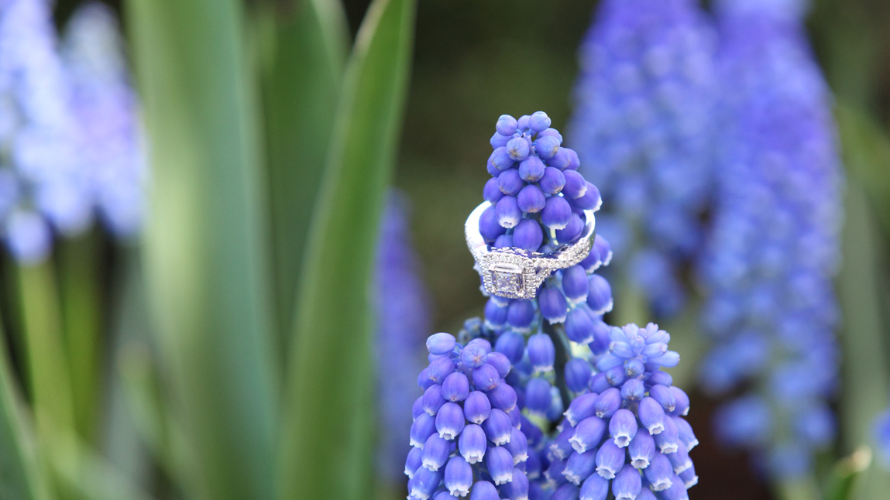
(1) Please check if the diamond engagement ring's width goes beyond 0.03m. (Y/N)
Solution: N.
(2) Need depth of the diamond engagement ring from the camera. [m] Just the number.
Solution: 0.229
